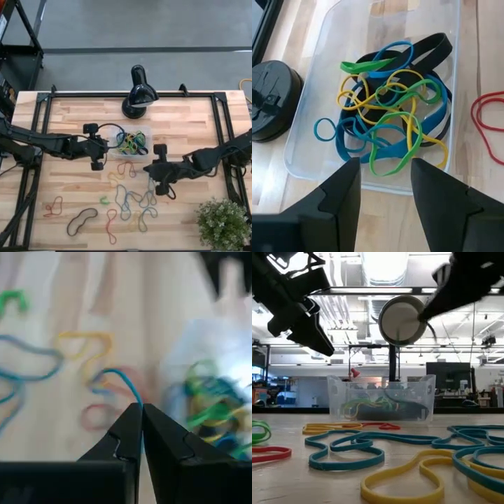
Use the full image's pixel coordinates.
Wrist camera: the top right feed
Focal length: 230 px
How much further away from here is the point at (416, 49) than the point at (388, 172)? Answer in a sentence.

Relative to the point at (388, 172), the point at (416, 49) is further back by 4.0 centimeters.

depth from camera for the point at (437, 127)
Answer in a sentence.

From where the picture was taken, the point at (437, 127) is about 22.6 centimeters away.

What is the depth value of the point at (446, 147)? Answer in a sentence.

The point at (446, 147) lies at roughly 21.8 centimeters from the camera.

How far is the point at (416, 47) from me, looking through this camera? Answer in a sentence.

From the lens, the point at (416, 47) is about 25.8 centimeters away.

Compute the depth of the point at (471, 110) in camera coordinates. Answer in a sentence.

By my estimate, the point at (471, 110) is 22.9 centimeters from the camera.

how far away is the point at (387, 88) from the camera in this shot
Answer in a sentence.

Seen from the camera, the point at (387, 88) lies at a depth of 22.7 centimeters.

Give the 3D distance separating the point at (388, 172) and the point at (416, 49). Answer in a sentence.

As the crow flies, the point at (388, 172) to the point at (416, 49) is 13.9 centimeters.

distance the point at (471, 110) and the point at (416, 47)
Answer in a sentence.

Taking depth into account, the point at (471, 110) and the point at (416, 47) are 9.3 centimeters apart.

